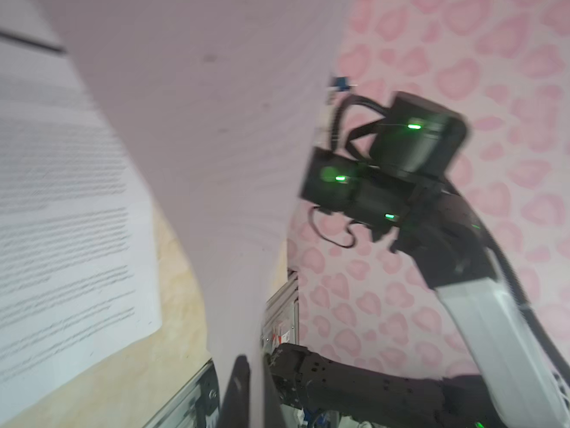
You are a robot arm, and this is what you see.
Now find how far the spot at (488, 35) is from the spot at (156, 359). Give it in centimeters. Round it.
Close to 77 centimeters.
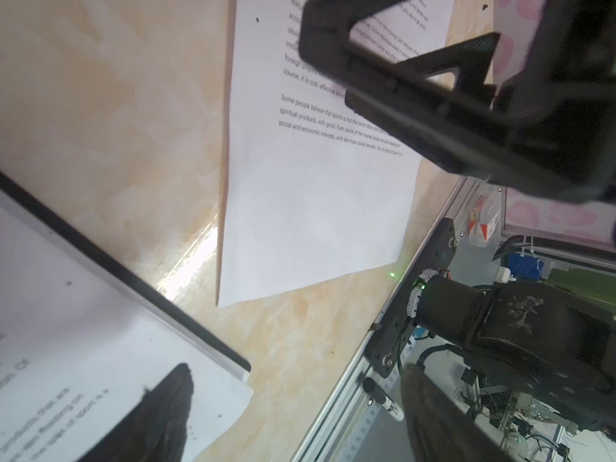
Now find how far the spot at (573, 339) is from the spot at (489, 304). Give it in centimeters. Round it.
Close to 6 centimeters.
